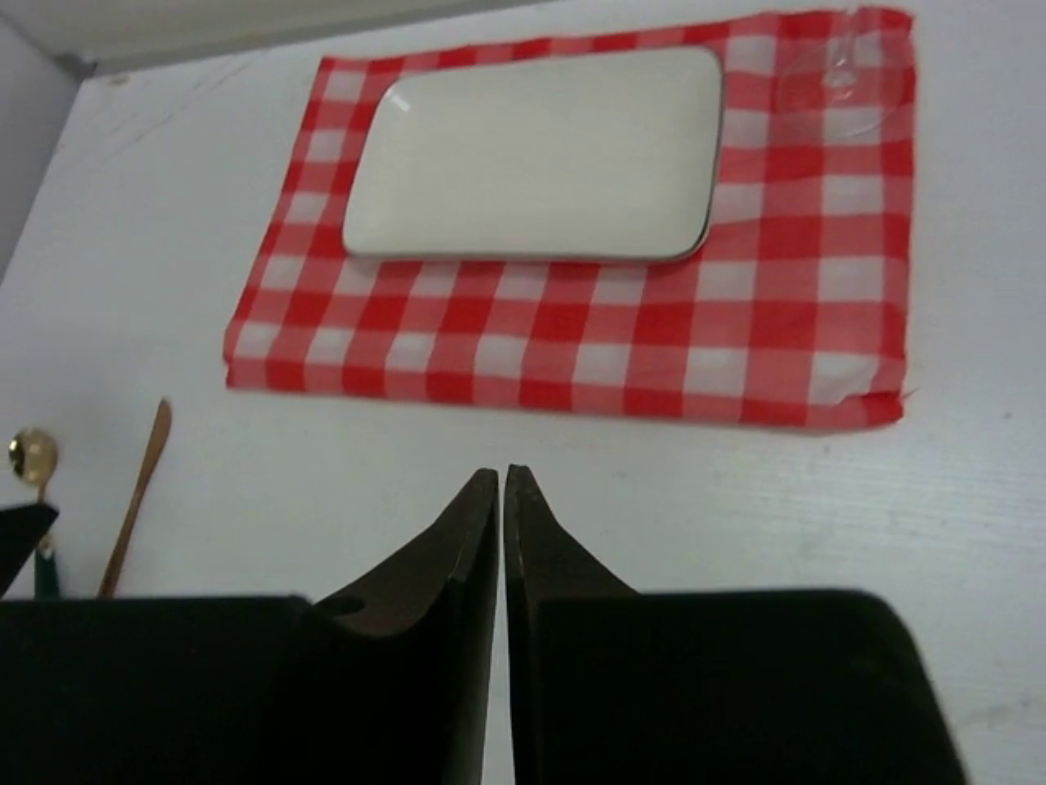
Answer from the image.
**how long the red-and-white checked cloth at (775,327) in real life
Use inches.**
17.4 in

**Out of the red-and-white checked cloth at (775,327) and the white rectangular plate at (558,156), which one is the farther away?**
The white rectangular plate

